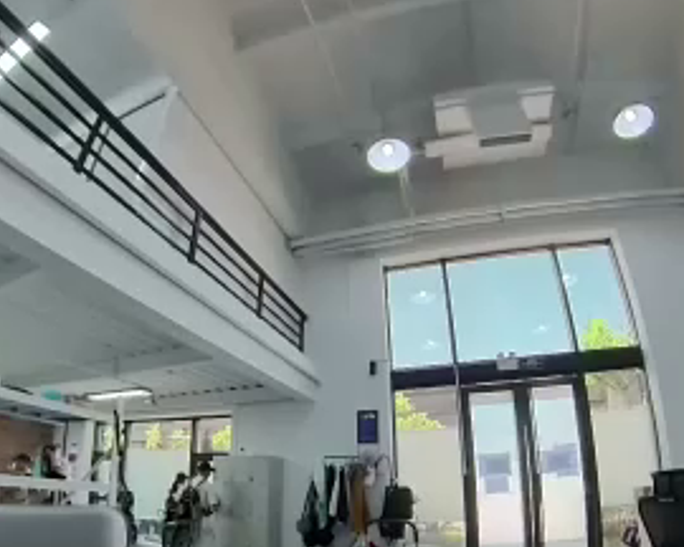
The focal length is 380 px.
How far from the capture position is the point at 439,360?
468.4cm

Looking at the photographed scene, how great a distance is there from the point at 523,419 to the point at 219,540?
3.91 meters

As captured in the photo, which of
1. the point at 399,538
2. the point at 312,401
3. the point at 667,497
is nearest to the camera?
the point at 667,497

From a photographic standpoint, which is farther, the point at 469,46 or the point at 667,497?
the point at 469,46

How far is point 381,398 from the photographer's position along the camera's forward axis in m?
4.37

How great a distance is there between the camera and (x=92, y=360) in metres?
3.58

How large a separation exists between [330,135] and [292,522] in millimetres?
4931

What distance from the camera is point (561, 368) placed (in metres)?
4.26

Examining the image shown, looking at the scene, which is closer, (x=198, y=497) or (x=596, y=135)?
(x=198, y=497)

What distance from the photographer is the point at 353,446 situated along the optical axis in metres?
4.13

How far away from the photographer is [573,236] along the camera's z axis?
4925 mm

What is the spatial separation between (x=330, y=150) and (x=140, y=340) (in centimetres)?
348.2

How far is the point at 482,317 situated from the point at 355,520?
299.6 cm

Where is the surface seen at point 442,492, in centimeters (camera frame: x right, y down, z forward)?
(122.6, 252.4, 390.1)

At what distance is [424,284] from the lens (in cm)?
527.6

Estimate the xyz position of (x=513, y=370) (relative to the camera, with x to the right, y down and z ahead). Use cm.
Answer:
(214.0, 113.7, 439.8)

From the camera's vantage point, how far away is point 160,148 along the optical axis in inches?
124.64

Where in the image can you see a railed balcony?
[87,158]
